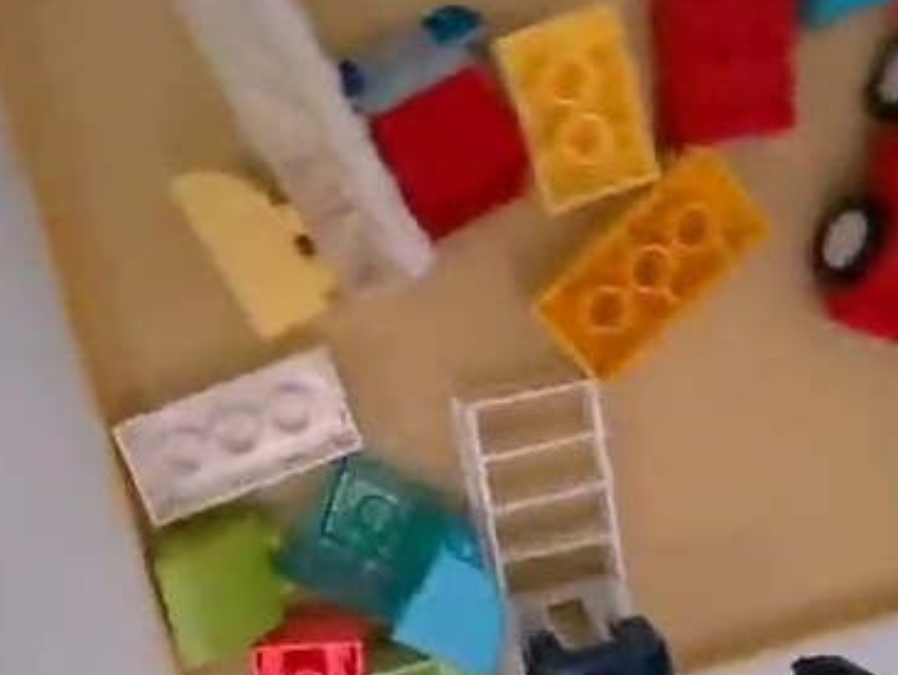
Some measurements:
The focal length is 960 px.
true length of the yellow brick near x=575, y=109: 0.048 meters
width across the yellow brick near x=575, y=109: 0.033 meters
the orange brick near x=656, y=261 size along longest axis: 0.066 meters
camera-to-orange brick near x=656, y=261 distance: 0.267 meters
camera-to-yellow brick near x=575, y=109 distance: 0.254 meters
